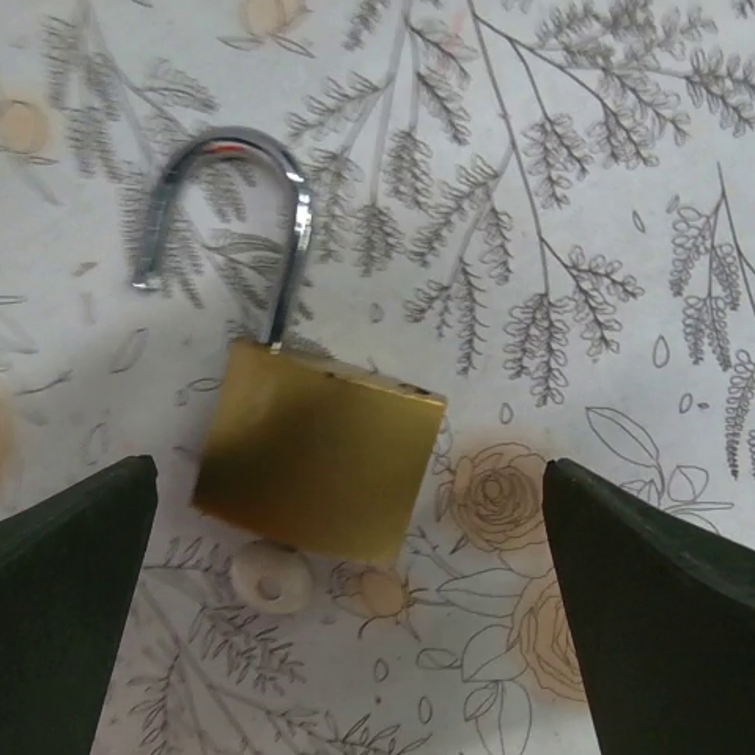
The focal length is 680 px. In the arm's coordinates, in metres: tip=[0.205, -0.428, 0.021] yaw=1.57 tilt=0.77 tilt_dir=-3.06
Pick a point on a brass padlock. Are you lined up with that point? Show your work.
Brass padlock: at (321, 433)
Spot straight below the gripper: (350, 469)
Gap right in the picture: about -0.006 m
Gap up in the picture: about 0.008 m
Picture right, in the arm's axes = (cos(yaw), sin(yaw)) = (cos(1.57), sin(1.57)) = (0.001, 1.000)
Picture up, in the arm's axes = (-sin(yaw), cos(yaw)) = (-1.000, 0.001)
Move = gap right * picture right + gap up * picture up = -0.006 * (0.001, 1.000) + 0.008 * (-1.000, 0.001) = (-0.008, -0.006) m
New position = tip + move = (0.205, -0.428) + (-0.008, -0.006) = (0.197, -0.434) m
Distance to move = sqrt((-0.008)^2 + (-0.006)^2) = 0.010 m
Lined up (within 0.02 m)? 0.010 < 0.02, so yes
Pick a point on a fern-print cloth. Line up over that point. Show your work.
Fern-print cloth: at (647, 247)
Spot straight below the gripper: (350, 469)
Gap right in the picture: about 0.065 m
Gap up in the picture: about 0.049 m
Picture right, in the arm's axes = (cos(yaw), sin(yaw)) = (cos(1.57), sin(1.57)) = (0.001, 1.000)
Picture up, in the arm's axes = (-sin(yaw), cos(yaw)) = (-1.000, 0.001)
Move = gap right * picture right + gap up * picture up = 0.065 * (0.001, 1.000) + 0.049 * (-1.000, 0.001) = (-0.049, 0.065) m
New position = tip + move = (0.205, -0.428) + (-0.049, 0.065) = (0.156, -0.363) m
Distance to move = sqrt((-0.049)^2 + 0.065^2) = 0.081 m
Lined up before moving (within 0.02 m)? 0.081 >= 0.02, so no
